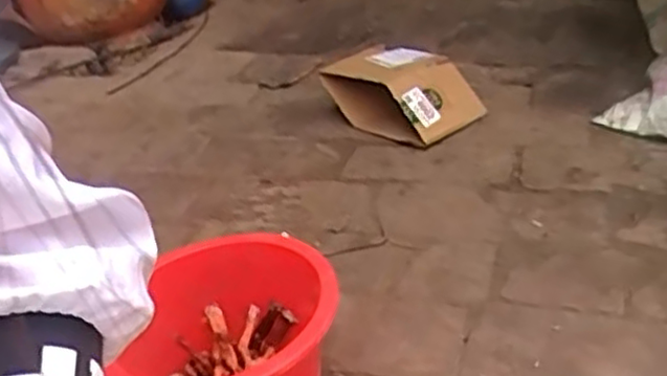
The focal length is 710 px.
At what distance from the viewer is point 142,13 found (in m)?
1.462

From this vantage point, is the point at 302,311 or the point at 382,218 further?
the point at 382,218

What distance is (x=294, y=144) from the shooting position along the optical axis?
1.059m

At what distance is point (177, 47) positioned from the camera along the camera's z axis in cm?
150.2

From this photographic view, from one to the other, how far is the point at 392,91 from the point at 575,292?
1.385 feet

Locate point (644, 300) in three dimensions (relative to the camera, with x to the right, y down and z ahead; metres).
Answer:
(0.294, 0.106, 0.664)

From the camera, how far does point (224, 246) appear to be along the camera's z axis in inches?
24.20

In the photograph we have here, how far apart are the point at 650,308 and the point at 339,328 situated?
0.958ft

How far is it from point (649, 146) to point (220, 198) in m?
0.553

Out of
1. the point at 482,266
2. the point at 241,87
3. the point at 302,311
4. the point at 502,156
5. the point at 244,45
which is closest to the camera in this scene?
the point at 302,311

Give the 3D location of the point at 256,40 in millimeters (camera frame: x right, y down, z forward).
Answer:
(-161, -307, 1492)

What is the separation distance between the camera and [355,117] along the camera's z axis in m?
1.063

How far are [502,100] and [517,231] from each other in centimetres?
32.1

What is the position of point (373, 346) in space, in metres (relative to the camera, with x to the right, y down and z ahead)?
(0.037, 0.147, 0.661)

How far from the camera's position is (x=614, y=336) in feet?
2.078

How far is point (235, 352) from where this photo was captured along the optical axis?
60.4 centimetres

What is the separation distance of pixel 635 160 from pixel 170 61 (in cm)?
93.0

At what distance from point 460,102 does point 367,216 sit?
260 mm

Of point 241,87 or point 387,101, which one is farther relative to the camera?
point 241,87

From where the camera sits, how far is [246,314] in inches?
24.52

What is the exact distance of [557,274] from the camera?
72.6cm

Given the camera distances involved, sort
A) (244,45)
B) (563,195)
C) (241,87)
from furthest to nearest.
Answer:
(244,45)
(241,87)
(563,195)

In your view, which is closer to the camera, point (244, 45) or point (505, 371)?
point (505, 371)
